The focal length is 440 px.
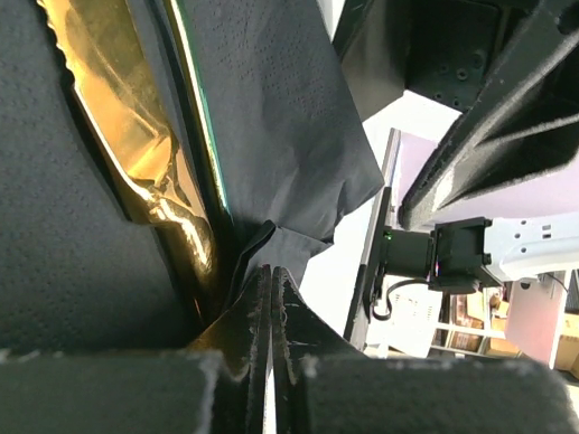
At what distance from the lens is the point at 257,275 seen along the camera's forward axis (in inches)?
5.30

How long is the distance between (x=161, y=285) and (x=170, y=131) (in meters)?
0.036

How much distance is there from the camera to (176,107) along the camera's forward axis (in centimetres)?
9.5

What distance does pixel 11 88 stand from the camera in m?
0.059

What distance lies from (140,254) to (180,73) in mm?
40

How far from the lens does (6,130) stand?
2.33 inches

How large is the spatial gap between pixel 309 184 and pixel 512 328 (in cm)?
122.9

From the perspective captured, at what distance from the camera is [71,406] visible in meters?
0.031

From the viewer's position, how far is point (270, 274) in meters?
0.139

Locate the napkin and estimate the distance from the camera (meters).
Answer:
[282,121], 0.147 meters

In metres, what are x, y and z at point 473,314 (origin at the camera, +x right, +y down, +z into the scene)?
(1.694, 0.907, 4.065)

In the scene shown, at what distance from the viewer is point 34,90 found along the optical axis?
2.47 inches

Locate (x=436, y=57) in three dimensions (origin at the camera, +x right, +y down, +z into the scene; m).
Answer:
(0.063, -0.069, 0.191)

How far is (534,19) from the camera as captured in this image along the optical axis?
0.134 m

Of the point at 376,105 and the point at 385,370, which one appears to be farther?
the point at 376,105

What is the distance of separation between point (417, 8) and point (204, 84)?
0.121 metres

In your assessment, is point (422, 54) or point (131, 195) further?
point (422, 54)

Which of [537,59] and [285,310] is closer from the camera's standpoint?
[285,310]

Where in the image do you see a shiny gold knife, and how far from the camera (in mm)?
[125,121], 77 mm
